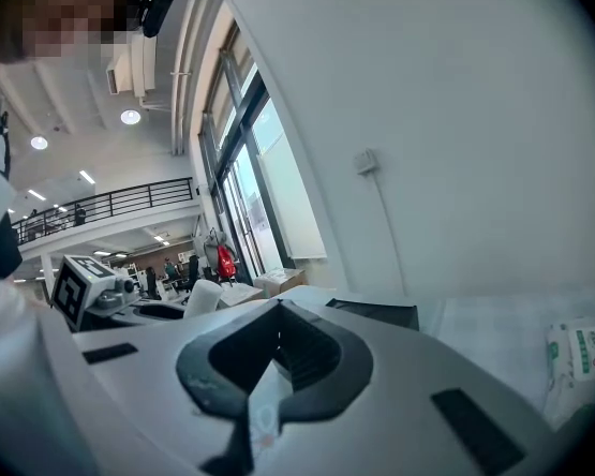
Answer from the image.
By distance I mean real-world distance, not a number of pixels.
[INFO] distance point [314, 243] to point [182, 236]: 17.1 feet
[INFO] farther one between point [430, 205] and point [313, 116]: Point [313, 116]
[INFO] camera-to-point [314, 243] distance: 4.9 feet
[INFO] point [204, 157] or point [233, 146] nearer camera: Point [233, 146]
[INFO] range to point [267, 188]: 5.8 feet
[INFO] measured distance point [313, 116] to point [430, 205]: 2.2 feet
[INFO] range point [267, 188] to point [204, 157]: 10.7 feet
